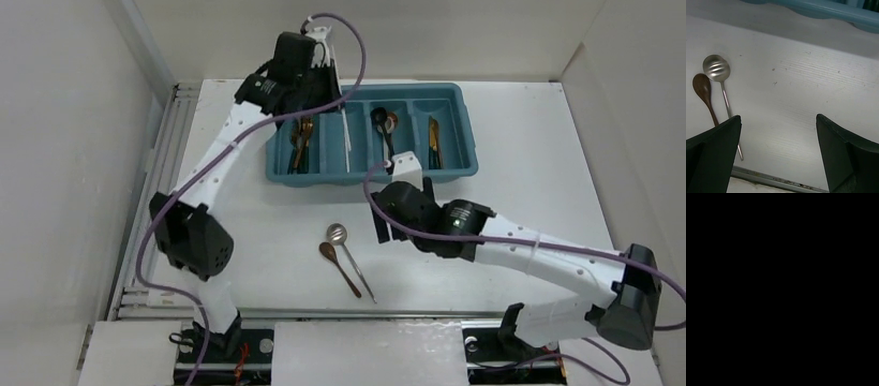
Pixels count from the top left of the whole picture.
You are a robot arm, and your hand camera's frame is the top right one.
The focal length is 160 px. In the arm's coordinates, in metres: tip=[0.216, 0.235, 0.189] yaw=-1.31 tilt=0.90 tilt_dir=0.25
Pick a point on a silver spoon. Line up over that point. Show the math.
Silver spoon: at (716, 66)
Spot straight below the gripper: (781, 109)
Error right in the picture ≈ -0.117 m
Error up in the picture ≈ 0.082 m
Picture right, in the arm's axes = (cos(yaw), sin(yaw)) = (cos(-1.31), sin(-1.31)) = (0.258, -0.966)
Picture up, in the arm's axes = (-sin(yaw), cos(yaw)) = (0.966, 0.258)
Move = error right × picture right + error up × picture up = -0.117 × (0.258, -0.966) + 0.082 × (0.966, 0.258) = (0.049, 0.134) m
Target = tip + move = (0.216, 0.235) + (0.049, 0.134) = (0.265, 0.369) m
Length of the move = √(0.049² + 0.134²) = 0.143 m
Lined up to begin with (within 0.02 m)? 0.143 ≥ 0.02, so no
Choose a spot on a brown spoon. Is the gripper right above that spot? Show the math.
Brown spoon: at (701, 86)
Spot straight below the gripper: (781, 109)
Error right in the picture ≈ -0.149 m
Error up in the picture ≈ 0.046 m
Picture right, in the arm's axes = (cos(yaw), sin(yaw)) = (cos(-1.31), sin(-1.31)) = (0.258, -0.966)
Picture up, in the arm's axes = (-sin(yaw), cos(yaw)) = (0.966, 0.258)
Move = error right × picture right + error up × picture up = -0.149 × (0.258, -0.966) + 0.046 × (0.966, 0.258) = (0.006, 0.156) m
Target = tip + move = (0.216, 0.235) + (0.006, 0.156) = (0.222, 0.391) m
Length of the move = √(0.006² + 0.156²) = 0.156 m
Lined up (within 0.02 m)? 0.156 ≥ 0.02, so no
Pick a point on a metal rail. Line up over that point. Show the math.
Metal rail: at (775, 180)
Spot straight below the gripper: (781, 109)
Error right in the picture ≈ -0.014 m
Error up in the picture ≈ -0.146 m
Picture right, in the arm's axes = (cos(yaw), sin(yaw)) = (cos(-1.31), sin(-1.31)) = (0.258, -0.966)
Picture up, in the arm's axes = (-sin(yaw), cos(yaw)) = (0.966, 0.258)
Move = error right × picture right + error up × picture up = -0.014 × (0.258, -0.966) + (-0.146) × (0.966, 0.258) = (-0.145, -0.024) m
Target = tip + move = (0.216, 0.235) + (-0.145, -0.024) = (0.071, 0.211) m
Length of the move = √((-0.145)² + (-0.024)²) = 0.147 m
Lined up to begin with (within 0.02 m)? 0.147 ≥ 0.02, so no
